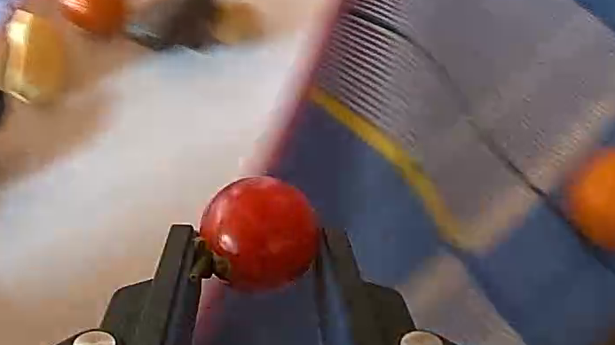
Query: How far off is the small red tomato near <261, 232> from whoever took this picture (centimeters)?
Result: roughly 10.8 cm
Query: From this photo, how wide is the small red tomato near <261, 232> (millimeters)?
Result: roughly 27 mm
